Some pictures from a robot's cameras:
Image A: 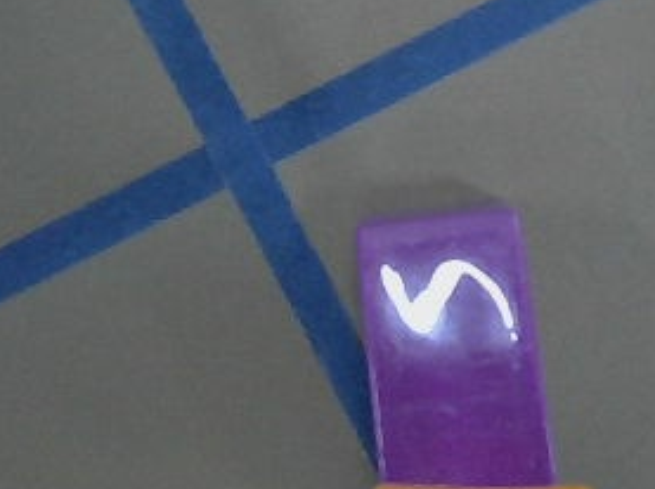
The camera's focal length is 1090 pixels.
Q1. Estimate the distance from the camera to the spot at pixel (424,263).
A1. 20.5 centimetres

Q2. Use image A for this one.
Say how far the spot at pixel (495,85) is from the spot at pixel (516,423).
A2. 6.8 centimetres

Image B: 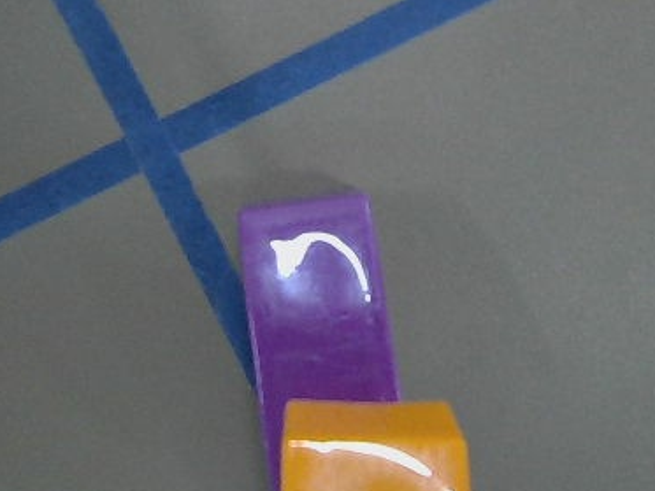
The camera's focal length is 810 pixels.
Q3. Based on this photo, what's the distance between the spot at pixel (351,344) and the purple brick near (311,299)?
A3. 1.4 centimetres

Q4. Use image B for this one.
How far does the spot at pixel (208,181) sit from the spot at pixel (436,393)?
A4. 8.2 centimetres

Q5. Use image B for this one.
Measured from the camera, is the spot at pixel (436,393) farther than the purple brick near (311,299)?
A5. Yes

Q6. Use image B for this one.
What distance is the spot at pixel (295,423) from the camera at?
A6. 14.7 centimetres

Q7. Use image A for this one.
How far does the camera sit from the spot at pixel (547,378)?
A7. 22.9 centimetres

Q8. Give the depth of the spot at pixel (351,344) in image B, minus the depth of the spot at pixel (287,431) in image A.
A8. -4.5 centimetres

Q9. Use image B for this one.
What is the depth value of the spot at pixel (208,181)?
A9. 20.9 centimetres

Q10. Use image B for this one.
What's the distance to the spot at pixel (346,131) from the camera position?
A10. 20.9 centimetres

